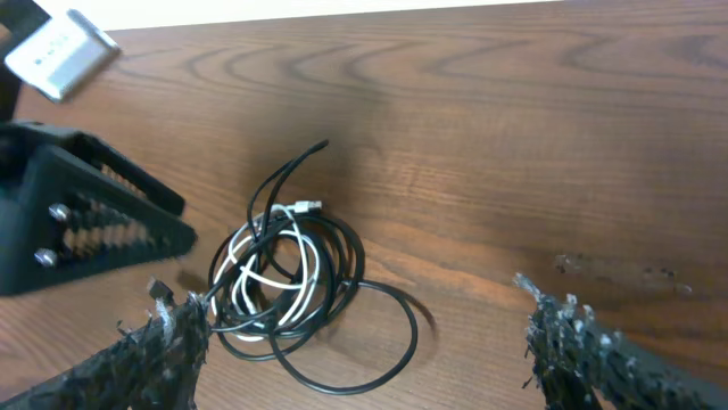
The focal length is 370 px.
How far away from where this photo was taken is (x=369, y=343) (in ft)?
0.95

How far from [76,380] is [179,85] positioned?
58.1 centimetres

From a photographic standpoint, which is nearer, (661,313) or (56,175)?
(56,175)

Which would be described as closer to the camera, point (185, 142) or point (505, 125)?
point (505, 125)

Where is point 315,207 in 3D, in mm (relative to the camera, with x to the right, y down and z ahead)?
(-44, 4, 361)

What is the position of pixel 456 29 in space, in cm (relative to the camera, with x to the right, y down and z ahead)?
(11.3, -20.4, 43.1)

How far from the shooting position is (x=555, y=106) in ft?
1.12

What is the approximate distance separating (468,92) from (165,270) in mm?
367

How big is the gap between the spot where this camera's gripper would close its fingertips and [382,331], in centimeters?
20.7

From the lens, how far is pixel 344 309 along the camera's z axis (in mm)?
309

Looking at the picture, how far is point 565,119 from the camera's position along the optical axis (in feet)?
1.09

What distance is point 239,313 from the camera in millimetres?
314

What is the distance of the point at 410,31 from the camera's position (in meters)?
0.46

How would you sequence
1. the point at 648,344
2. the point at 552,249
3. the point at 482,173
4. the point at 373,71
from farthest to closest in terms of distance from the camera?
the point at 373,71, the point at 482,173, the point at 552,249, the point at 648,344

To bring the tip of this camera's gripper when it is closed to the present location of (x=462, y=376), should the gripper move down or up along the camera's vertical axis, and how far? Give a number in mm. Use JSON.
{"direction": "down", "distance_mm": 87}

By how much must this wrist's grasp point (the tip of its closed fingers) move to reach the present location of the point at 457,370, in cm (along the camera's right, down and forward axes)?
(6.9, 8.4, 16.7)

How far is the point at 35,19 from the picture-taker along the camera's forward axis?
16.8cm

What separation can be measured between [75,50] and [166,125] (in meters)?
0.37

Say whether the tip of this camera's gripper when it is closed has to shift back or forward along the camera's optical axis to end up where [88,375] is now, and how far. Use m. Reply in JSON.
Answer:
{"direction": "back", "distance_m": 0.029}

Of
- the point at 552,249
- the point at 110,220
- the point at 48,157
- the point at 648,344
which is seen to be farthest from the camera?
the point at 552,249

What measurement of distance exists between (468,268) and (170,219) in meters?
0.22

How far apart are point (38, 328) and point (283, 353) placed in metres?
0.31

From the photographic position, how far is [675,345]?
0.758ft

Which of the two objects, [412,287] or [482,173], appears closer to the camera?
[412,287]

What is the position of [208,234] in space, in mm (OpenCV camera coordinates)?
(-163, 33, 395)

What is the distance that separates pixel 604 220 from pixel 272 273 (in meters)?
0.28

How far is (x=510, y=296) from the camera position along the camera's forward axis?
275mm
